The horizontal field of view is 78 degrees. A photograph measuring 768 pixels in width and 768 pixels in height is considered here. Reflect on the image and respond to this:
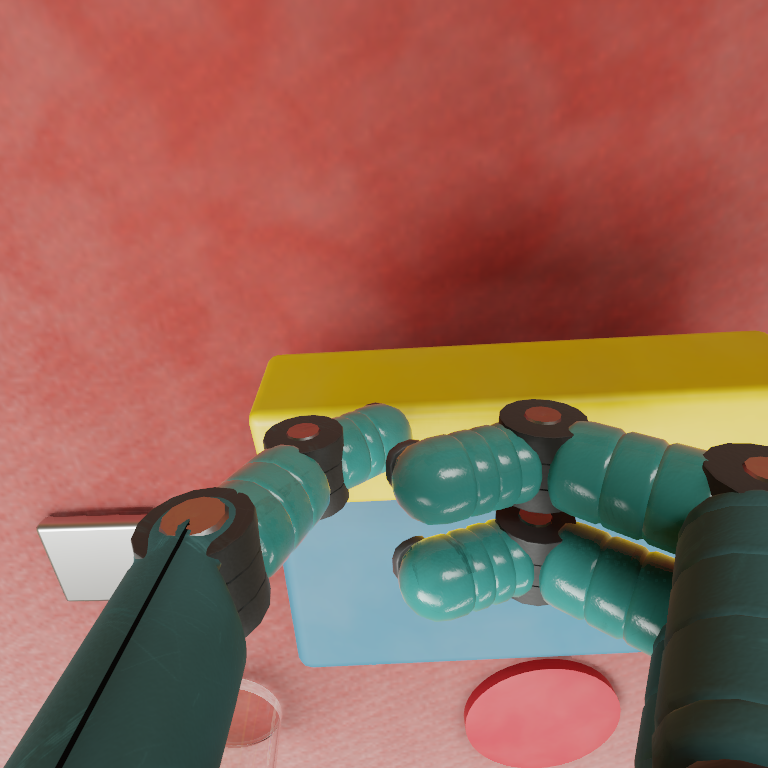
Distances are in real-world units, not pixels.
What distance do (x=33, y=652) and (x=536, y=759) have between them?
1.296 ft

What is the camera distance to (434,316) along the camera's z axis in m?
0.251

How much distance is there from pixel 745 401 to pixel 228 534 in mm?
148

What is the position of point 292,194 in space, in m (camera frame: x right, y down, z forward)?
(-0.044, -0.090, 0.227)

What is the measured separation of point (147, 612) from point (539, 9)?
0.251m

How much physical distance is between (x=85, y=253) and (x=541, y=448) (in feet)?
0.803

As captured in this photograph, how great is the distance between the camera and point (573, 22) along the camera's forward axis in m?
0.202

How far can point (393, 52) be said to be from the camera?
0.205 metres

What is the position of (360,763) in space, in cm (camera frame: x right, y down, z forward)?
(-2.0, 32.0, 40.2)

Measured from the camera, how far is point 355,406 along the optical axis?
0.469ft

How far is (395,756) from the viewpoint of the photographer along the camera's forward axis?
39.9 cm

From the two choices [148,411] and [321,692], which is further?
[321,692]

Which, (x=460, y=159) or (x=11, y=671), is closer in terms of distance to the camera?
(x=460, y=159)

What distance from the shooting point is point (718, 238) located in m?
0.237

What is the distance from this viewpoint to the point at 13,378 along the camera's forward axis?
0.262 metres

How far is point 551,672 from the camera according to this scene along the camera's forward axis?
0.348 metres

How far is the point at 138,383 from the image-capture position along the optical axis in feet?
0.865

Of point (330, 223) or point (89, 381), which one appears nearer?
point (330, 223)

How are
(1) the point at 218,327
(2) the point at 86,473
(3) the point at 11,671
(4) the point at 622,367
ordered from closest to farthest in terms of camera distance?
1. (4) the point at 622,367
2. (1) the point at 218,327
3. (2) the point at 86,473
4. (3) the point at 11,671

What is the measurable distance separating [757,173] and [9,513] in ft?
1.488

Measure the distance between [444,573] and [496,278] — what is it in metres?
0.185

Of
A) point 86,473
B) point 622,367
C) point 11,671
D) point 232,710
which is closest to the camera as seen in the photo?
point 232,710

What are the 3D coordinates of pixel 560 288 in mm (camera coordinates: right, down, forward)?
(91, -49, 246)
